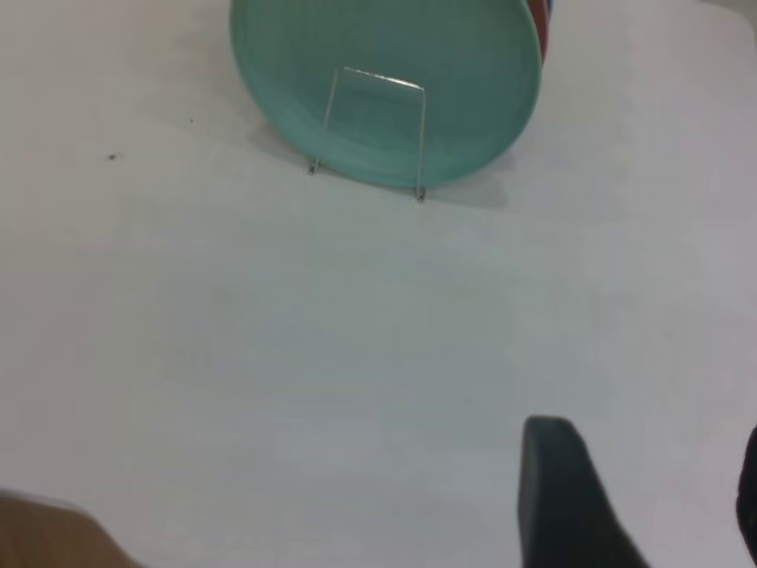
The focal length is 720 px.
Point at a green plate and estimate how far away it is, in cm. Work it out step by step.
Location: (392, 47)
Edge pixels: (254, 99), (536, 99)
Size in pixels = 536 - 254 = 282 px
Actual size ≈ 20.1 cm
Depth = focal length × actual size / size in pixels = 720 × 20.1 / 282 = 51.3 cm
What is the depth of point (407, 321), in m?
0.483
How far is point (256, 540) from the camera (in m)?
0.403
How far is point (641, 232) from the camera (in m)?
0.543
